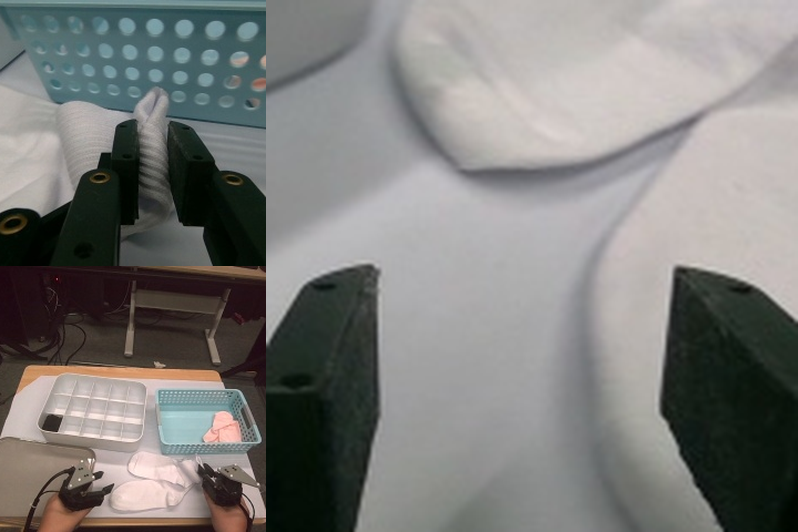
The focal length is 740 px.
Out of the spot at pixel x=786, y=496 and the spot at pixel x=572, y=96, which is closer in? the spot at pixel x=786, y=496
Is the camera more than 10 cm away from the spot at pixel x=522, y=252? yes
I want to know how far the spot at pixel x=572, y=96 is from the spot at pixel x=786, y=496. [cm] 15.5 cm
depth from camera for the spot at pixel x=616, y=147
[cm] 20.1 cm
Need to know if the spot at pixel x=728, y=66 is further from the camera than the spot at pixel x=795, y=275. yes
Depth estimate for the spot at pixel x=731, y=336, please. [cm] 8.6 cm
